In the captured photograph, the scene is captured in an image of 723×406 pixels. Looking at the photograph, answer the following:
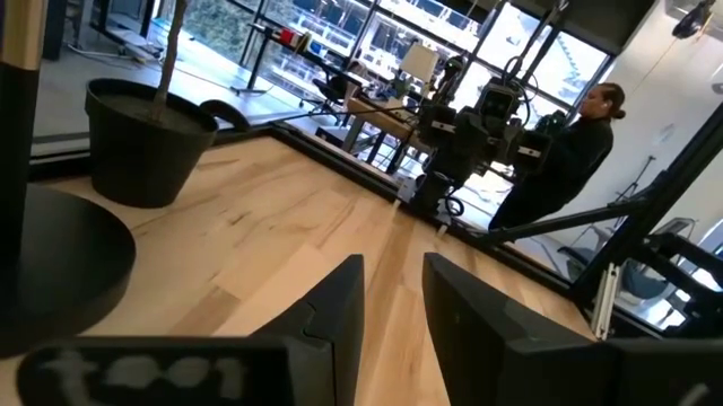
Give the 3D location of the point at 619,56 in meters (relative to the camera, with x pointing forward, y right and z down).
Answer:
(3.508, 2.478, -1.454)

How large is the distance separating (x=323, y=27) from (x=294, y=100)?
81.0 centimetres

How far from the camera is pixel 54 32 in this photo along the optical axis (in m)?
2.504

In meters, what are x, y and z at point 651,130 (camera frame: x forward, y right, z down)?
(3.563, 2.828, -0.754)

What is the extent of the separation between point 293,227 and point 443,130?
28.2 cm

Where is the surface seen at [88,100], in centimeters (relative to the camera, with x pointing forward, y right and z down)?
(32.3, -24.6, -9.5)

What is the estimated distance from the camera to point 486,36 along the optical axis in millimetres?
3686

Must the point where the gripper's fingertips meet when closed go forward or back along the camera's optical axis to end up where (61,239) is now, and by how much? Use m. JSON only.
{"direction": "forward", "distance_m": 0.154}

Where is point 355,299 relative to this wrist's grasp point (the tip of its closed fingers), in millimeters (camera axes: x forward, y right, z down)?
(-31, -12, 1)

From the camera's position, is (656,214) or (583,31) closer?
(656,214)

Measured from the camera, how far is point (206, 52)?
416.3cm

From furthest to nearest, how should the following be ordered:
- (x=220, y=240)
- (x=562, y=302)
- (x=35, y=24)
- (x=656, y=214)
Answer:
(x=562, y=302)
(x=656, y=214)
(x=220, y=240)
(x=35, y=24)

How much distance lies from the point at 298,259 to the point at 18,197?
0.831 ft

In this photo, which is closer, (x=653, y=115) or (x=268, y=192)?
(x=268, y=192)

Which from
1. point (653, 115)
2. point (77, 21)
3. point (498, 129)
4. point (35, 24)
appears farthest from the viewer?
point (653, 115)

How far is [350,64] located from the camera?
11.768 feet

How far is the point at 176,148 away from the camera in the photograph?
13.79 inches

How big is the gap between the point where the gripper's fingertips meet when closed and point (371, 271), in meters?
0.375

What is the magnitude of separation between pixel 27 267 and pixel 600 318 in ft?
2.559

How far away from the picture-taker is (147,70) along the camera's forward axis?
321.4cm

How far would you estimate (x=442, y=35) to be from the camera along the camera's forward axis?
368.8cm

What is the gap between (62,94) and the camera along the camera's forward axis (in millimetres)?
2138

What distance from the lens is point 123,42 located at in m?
3.292

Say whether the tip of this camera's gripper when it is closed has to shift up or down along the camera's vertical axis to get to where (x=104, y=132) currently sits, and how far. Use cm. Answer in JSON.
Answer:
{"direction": "up", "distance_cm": 8.6}

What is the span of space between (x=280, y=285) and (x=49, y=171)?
24.5cm

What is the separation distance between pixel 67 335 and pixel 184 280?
0.320 feet

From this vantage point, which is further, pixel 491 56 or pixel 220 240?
pixel 491 56
